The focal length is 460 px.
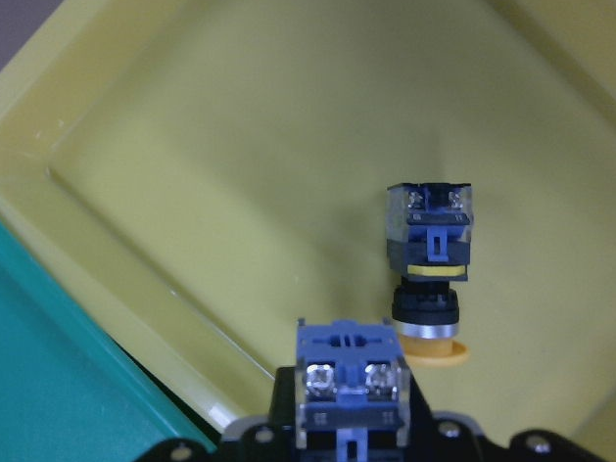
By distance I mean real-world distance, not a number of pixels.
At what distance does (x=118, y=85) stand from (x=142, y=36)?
0.03 meters

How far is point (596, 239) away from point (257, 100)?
18.1 cm

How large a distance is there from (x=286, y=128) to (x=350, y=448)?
15.1 cm

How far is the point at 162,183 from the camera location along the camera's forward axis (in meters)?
0.22

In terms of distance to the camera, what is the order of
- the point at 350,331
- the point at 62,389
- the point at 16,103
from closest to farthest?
the point at 350,331
the point at 16,103
the point at 62,389

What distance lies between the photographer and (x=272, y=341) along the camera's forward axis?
0.22 meters

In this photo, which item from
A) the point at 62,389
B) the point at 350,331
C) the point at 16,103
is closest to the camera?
the point at 350,331

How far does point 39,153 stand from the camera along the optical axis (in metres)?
0.21

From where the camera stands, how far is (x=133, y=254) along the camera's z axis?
0.717ft

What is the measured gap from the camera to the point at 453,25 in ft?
0.72

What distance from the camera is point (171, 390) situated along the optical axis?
0.635ft

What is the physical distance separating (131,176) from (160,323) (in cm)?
7.2

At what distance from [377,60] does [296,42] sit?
40 millimetres

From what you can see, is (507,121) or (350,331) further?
(507,121)

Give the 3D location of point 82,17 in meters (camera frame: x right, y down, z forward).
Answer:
(-0.093, -0.088, 0.187)

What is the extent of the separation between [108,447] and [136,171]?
0.13 m

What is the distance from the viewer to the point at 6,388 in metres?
0.22

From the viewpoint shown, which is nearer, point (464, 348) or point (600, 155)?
point (464, 348)

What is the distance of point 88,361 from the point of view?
0.22 m

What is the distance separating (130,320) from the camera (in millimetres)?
192

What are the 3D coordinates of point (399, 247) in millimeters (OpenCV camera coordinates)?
(38, 7, 193)

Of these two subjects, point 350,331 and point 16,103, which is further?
point 16,103

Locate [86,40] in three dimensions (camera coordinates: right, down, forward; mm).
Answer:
(-94, -81, 192)
